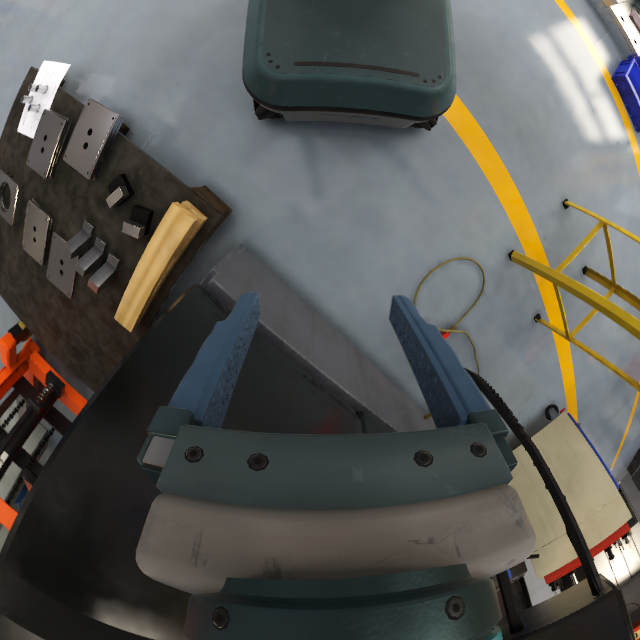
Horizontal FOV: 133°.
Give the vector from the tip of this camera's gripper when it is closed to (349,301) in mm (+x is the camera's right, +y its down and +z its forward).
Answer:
(92, -51, 718)

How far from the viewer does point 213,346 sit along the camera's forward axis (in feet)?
0.36

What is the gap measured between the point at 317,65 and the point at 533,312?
114.3 centimetres

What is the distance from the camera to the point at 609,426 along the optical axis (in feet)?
5.09

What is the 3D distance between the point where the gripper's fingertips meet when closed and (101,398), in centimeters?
25.5

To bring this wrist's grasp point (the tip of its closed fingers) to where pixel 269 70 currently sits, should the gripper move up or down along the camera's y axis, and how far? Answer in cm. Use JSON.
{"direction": "up", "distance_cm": 46.5}

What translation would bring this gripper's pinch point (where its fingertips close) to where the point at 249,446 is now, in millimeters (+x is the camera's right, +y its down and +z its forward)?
(-19, 37, -111)

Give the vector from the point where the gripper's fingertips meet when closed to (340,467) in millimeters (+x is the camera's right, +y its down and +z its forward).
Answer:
(1, 40, -115)

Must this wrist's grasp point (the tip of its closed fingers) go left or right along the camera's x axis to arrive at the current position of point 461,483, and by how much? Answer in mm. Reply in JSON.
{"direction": "right", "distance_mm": 27}

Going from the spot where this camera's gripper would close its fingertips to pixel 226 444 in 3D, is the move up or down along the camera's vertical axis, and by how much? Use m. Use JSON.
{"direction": "down", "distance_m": 0.037}

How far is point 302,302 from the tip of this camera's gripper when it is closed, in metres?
0.68

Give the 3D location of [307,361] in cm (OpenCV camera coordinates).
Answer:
(-2.9, 9.5, 62.8)

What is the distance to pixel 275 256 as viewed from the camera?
812 mm

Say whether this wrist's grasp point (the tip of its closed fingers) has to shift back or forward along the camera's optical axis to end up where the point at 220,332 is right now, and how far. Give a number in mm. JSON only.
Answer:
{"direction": "back", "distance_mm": 48}

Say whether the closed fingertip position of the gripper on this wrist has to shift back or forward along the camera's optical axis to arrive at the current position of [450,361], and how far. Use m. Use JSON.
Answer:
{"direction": "back", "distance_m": 0.064}

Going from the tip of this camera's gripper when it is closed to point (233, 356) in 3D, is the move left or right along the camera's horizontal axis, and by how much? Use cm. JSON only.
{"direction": "left", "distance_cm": 4.0}

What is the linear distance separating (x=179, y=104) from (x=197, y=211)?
39.2cm

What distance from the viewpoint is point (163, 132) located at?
0.60 meters

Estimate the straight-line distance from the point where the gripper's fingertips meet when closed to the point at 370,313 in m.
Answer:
0.76

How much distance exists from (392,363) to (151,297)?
2.801 ft
